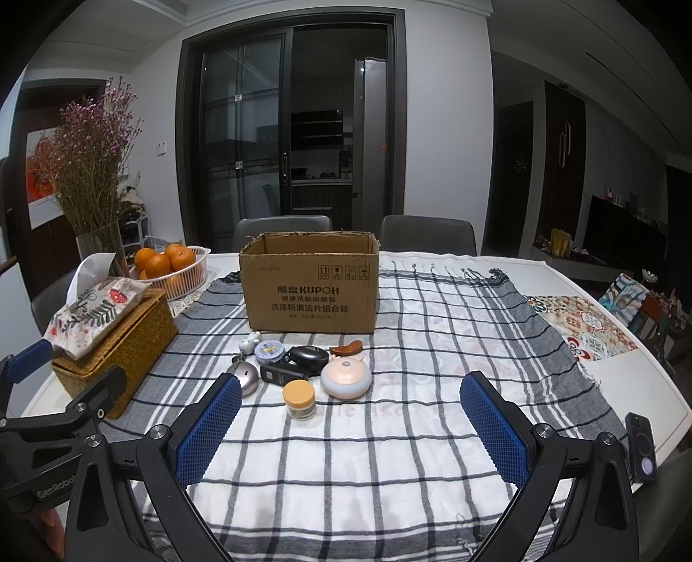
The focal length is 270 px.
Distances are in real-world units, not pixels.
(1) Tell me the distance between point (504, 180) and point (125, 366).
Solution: 3.75 m
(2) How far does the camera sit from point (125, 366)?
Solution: 0.29 m
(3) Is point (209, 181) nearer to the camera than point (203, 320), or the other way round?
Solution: point (203, 320)
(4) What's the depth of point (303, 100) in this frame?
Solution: 2.82 m
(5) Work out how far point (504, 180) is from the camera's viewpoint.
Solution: 2.77 m
